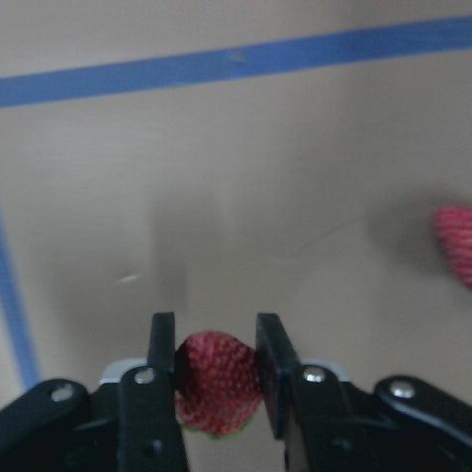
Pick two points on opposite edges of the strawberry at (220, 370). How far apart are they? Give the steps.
Physical size ~ 3.1 cm
Edges: (219, 436), (221, 331)
Apparent size = sqrt((221 - 219)**2 + (436 - 331)**2) = 105 px
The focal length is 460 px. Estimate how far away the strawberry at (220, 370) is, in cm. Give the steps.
Depth = focal length * physical size / apparent size = 460 * 3.1 / 105 = 13.6 cm
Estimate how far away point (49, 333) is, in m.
0.189
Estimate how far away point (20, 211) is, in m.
0.173
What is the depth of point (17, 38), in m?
0.155
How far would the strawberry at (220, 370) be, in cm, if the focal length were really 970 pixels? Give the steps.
Depth = focal length * physical size / apparent size = 970 * 3.1 / 105 = 28.6 cm
